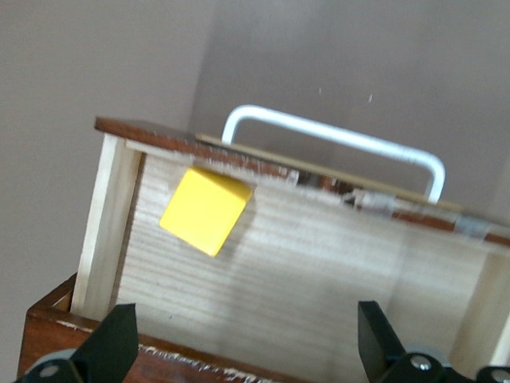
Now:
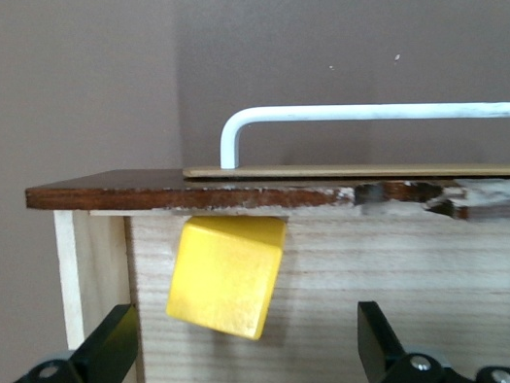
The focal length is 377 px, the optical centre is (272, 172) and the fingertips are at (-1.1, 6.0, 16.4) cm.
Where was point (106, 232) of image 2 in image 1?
[129, 161]
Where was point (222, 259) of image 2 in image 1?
[204, 201]
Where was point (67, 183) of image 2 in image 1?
[121, 120]
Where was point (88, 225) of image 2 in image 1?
[122, 152]
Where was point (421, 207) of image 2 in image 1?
[339, 198]
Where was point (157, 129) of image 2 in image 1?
[176, 99]
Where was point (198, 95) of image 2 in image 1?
[214, 82]
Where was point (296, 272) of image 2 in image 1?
[251, 227]
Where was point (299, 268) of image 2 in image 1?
[254, 224]
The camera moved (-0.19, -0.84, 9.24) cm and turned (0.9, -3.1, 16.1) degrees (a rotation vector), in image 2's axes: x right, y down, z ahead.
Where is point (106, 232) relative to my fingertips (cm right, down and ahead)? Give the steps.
Match in image 1: (129, 161)
Lens distortion: small
Without the rotation = (129, 161) rotated by (-0.9, 3.1, -16.1) degrees = (155, 204)
Shift in x = 155 - 106 = 49 px
Pixels from centre = 155 - 272 = -117 px
Depth = (focal length × move right - pixels from centre × move ahead) / shift = (377 × (-0.19) - (-117) × 9.24) / 49 = (-71.63 - (-1081.08)) / 49 = 1009.45 / 49 = 20.6 cm
Right of the camera = (x - centre x) × depth / focal length = (106 - 272) × 20.6 / 377 = -9.1 cm
Down from the camera = (y - centre y) × depth / focal length = (232 - 172) × 20.6 / 377 = 3.3 cm
Offset = (right, down, depth) - fingertips = (-9.1, 3.3, 20.6) - (-1.1, 6.0, 16.4) = (-8.0, -2.7, 4.2) cm
Is that point where the fingertips would close? no
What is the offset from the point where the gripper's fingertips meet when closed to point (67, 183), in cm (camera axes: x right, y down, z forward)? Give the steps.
Match in image 1: (121, 120)
Lens distortion: small
Without the rotation = (121, 120) rotated by (-0.9, 3.1, -16.1) degrees = (137, 167)
Shift in x = 137 - 67 = 70 px
Pixels from centre = 137 - 272 = -135 px
Depth = (focal length × move right - pixels from centre × move ahead) / shift = (377 × (-0.19) - (-135) × 9.24) / 70 = (-71.63 - (-1247.4)) / 70 = 1175.77 / 70 = 16.8 cm
Right of the camera = (x - centre x) × depth / focal length = (67 - 272) × 16.8 / 377 = -9.1 cm
Down from the camera = (y - centre y) × depth / focal length = (183 - 172) × 16.8 / 377 = 0.5 cm
Offset = (right, down, depth) - fingertips = (-9.1, 0.5, 16.8) - (-1.1, 6.0, 16.4) = (-8.0, -5.5, 0.4) cm
Is that point where the fingertips would close? no
